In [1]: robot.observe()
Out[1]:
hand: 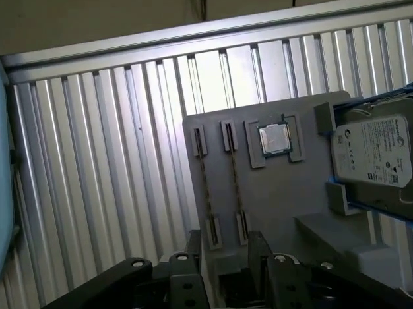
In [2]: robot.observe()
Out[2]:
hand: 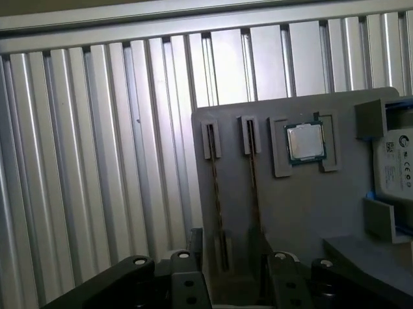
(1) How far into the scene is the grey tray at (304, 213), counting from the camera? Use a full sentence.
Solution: The z-distance from the camera to the grey tray at (304, 213) is 25.3 centimeters.
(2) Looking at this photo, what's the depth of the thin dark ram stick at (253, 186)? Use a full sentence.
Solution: The depth of the thin dark ram stick at (253, 186) is 24.9 centimeters.
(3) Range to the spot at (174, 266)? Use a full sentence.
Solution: The z-distance from the camera to the spot at (174, 266) is 9.9 centimeters.
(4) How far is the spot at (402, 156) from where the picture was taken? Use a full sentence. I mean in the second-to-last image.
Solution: The spot at (402, 156) lies at roughly 20.5 centimeters from the camera.
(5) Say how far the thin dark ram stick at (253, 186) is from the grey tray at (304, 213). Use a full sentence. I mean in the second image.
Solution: distance from the thin dark ram stick at (253, 186) to the grey tray at (304, 213) is roughly 5.9 centimeters
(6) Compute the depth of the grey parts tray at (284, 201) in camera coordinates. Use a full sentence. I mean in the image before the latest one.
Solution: Looking through the camera, the grey parts tray at (284, 201) is about 31.7 centimeters away.
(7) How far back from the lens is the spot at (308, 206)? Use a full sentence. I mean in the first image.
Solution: Measured from the camera, the spot at (308, 206) is 31.8 centimeters away.
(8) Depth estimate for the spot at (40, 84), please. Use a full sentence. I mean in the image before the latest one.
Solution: From where the picture was taken, the spot at (40, 84) is about 32.0 centimeters away.
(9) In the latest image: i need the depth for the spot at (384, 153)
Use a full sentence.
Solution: The distance between the lens and the spot at (384, 153) is 23.1 centimeters.
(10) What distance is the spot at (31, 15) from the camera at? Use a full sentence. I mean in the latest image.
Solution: Looking through the camera, the spot at (31, 15) is about 25.0 centimeters away.
